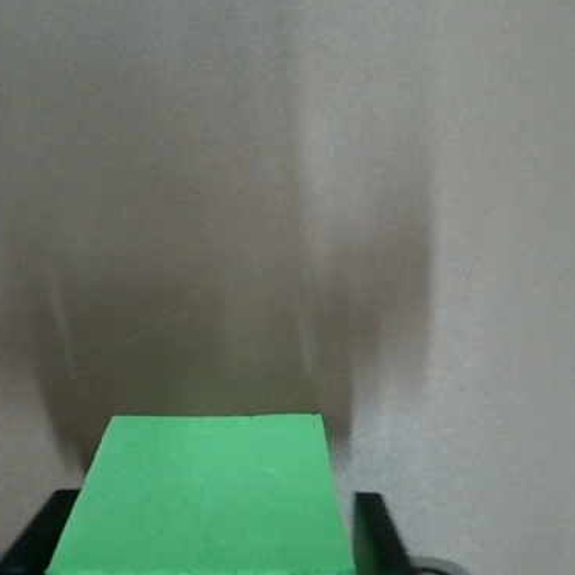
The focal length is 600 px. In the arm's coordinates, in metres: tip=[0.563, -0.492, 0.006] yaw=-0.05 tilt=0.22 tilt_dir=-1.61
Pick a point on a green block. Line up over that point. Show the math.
Green block: at (204, 560)
Where the gripper would land: (219, 506)
Offset right in the image ≈ 0.002 m
Offset up in the image ≈ 0.029 m, ignoring height (the point only appears below the landing spot because of the viewpoint)
Image right, in the arm's axes = (cos(yaw), sin(yaw)) = (cos(-0.05), sin(-0.05)) = (0.999, -0.050)
Image up, in the arm's axes = (-sin(yaw), cos(yaw)) = (0.050, 0.999)
Move = offset right · image right + offset up · image up = 0.002 · (0.999, -0.050) + 0.029 · (0.050, 0.999) = (0.003, 0.029) m
Target = tip + move = (0.563, -0.492) + (0.003, 0.029) = (0.566, -0.463) m
Distance to move = √(0.003² + 0.029²) = 0.029 m
Lined up to begin with (within 0.02 m)? 0.029 ≥ 0.02, so no
